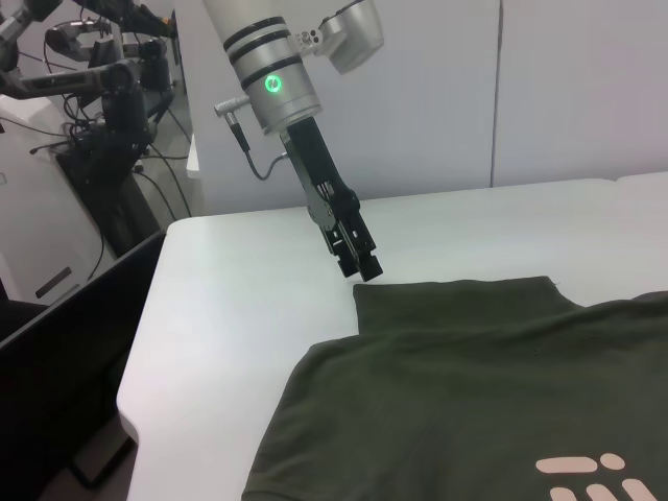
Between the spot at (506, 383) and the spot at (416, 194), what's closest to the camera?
The spot at (506, 383)
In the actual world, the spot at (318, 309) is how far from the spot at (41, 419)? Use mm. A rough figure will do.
313 mm
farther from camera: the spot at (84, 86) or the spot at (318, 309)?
The spot at (84, 86)
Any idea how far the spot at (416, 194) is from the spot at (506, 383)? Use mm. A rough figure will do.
439 mm
